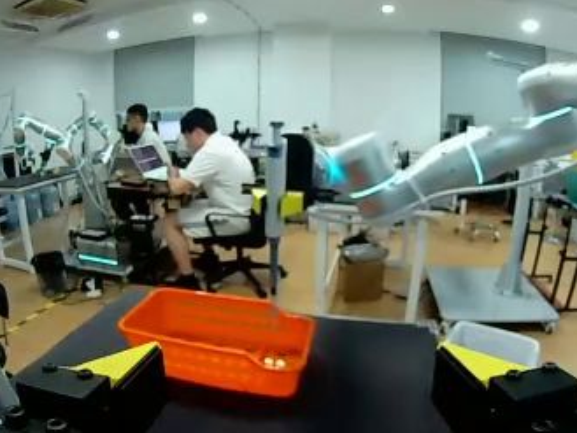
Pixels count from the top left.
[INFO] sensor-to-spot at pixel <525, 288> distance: 2.2 meters
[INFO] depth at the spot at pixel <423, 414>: 0.5 meters
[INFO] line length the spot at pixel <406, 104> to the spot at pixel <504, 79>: 1.6 meters
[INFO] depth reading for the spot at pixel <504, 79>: 4.5 meters
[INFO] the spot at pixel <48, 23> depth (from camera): 3.6 meters
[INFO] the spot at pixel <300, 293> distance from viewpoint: 2.5 meters
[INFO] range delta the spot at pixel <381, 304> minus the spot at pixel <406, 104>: -2.6 meters
